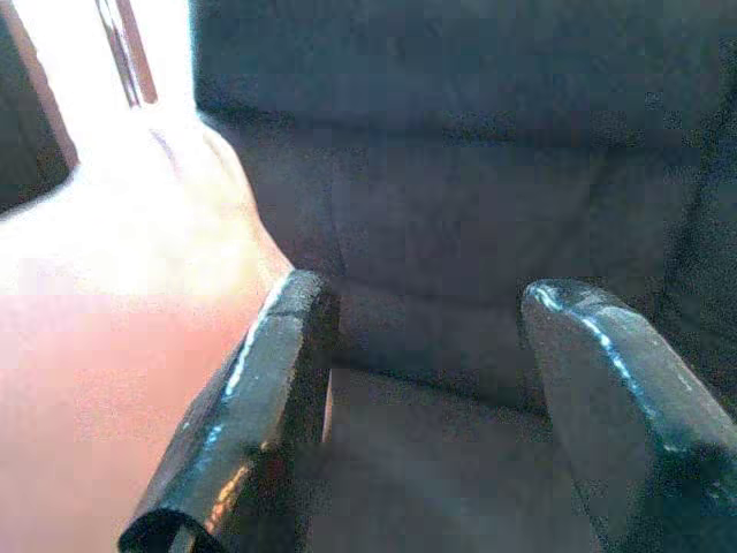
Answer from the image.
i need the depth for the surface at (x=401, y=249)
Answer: 21.1 inches
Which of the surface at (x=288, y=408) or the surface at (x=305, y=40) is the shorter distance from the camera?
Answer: the surface at (x=288, y=408)
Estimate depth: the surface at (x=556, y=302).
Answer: 3.3 inches
